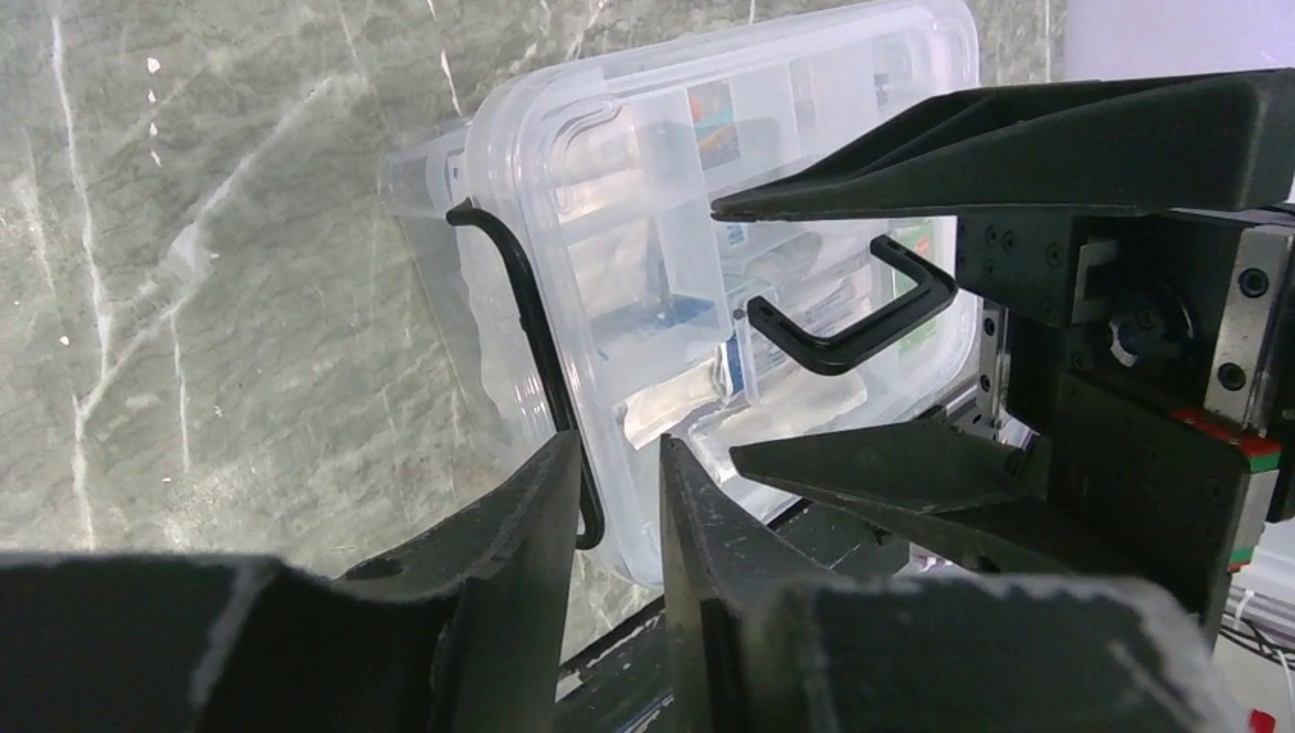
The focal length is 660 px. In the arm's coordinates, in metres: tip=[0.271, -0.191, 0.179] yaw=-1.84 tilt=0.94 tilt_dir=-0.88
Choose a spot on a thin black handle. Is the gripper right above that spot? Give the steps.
Thin black handle: at (465, 214)
Spot straight below the gripper: (386, 358)
Offset right in the image ≈ -0.012 m, after correcting for the viewing angle (in raw pixels, the point is right of the landing spot)
Offset up in the image ≈ 0.054 m
Image right, in the arm's axes = (cos(yaw), sin(yaw)) = (cos(-1.84), sin(-1.84)) = (-0.266, -0.964)
Image up, in the arm's axes = (-sin(yaw), cos(yaw)) = (0.964, -0.266)
Move = offset right × image right + offset up × image up = -0.012 × (-0.266, -0.964) + 0.054 × (0.964, -0.266) = (0.055, -0.003) m
Goal = tip + move = (0.271, -0.191) + (0.055, -0.003) = (0.326, -0.194) m
Distance to move = √(0.055² + (-0.003)²) = 0.055 m
Lined up (within 0.02 m)? 0.055 ≥ 0.02, so no
